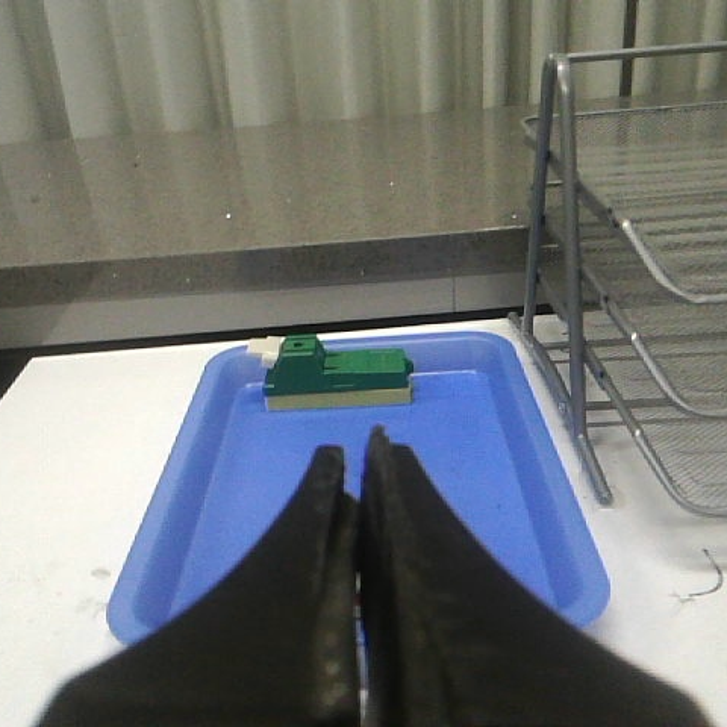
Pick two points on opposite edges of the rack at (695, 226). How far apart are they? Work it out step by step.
True size ≈ 29.5 cm
Opposite edges: (686, 44), (686, 506)
Apparent size = 506 - 44 = 462 px
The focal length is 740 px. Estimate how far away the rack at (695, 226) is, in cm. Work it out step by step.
Distance from the camera = focal length * true size / apparent size = 740 * 29.5 / 462 = 47.3 cm
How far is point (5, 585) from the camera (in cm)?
45.5
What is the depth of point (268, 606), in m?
0.07
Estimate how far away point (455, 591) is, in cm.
7.6
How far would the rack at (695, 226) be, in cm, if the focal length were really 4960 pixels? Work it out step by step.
Distance from the camera = focal length * true size / apparent size = 4960 * 29.5 / 462 = 316.7 cm
